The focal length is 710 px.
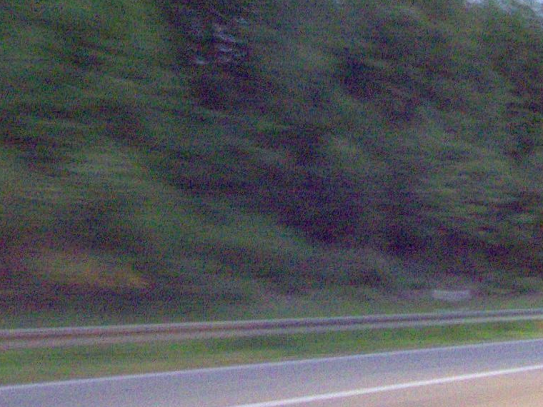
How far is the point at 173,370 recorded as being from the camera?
12.4 metres

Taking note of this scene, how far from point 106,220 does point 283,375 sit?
12.0 m

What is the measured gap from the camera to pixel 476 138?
44655 mm

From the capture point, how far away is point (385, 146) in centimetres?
3517

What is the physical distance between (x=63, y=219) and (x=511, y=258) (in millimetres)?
25179

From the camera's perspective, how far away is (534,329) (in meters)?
20.1

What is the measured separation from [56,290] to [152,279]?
3.15 meters

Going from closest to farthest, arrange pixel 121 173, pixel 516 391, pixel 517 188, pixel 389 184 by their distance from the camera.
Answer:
1. pixel 516 391
2. pixel 121 173
3. pixel 389 184
4. pixel 517 188

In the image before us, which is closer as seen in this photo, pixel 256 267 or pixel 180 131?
pixel 256 267

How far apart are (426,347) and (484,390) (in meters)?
6.99

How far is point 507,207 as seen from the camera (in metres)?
40.2

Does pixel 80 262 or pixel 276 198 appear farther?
pixel 276 198

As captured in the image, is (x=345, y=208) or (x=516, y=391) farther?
(x=345, y=208)

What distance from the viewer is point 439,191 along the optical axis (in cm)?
3501

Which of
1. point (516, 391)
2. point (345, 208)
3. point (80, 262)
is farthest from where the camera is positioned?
point (345, 208)

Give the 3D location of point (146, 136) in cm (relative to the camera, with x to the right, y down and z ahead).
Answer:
(-502, -259, 2971)

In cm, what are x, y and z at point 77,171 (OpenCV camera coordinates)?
(-591, -91, 2258)

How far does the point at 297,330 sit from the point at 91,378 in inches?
198

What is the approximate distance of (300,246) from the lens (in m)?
29.5

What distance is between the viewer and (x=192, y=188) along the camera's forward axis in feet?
102

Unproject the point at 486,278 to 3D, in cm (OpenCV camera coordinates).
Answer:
(1107, 369, 3549)

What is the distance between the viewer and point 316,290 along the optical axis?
2903 centimetres

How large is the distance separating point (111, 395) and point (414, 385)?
14.0ft
